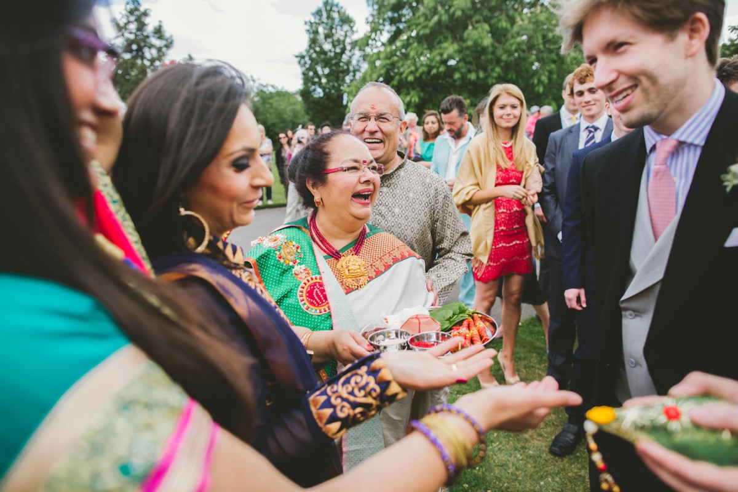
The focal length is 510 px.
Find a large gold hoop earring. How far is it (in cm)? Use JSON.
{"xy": [203, 226], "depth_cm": 67.8}
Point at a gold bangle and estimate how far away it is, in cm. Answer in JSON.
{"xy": [450, 439], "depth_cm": 55.5}
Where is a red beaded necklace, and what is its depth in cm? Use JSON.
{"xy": [344, 259], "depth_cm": 112.3}
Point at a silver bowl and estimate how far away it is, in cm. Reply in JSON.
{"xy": [390, 340], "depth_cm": 94.6}
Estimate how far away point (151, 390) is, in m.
0.42
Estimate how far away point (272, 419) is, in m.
0.69
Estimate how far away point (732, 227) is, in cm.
71.6
